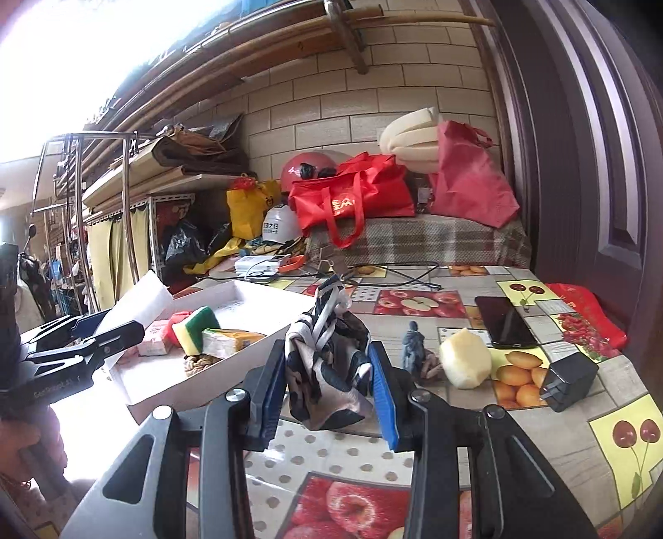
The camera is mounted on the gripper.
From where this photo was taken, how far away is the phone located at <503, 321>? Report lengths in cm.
about 33 cm
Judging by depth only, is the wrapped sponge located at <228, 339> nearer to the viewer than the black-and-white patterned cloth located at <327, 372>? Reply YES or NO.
NO
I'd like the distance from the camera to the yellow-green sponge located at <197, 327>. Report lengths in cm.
about 27 cm
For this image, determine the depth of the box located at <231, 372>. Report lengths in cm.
about 25 cm
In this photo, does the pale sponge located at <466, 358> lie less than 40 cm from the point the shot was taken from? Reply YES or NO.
YES
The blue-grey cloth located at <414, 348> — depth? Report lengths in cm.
about 24 cm
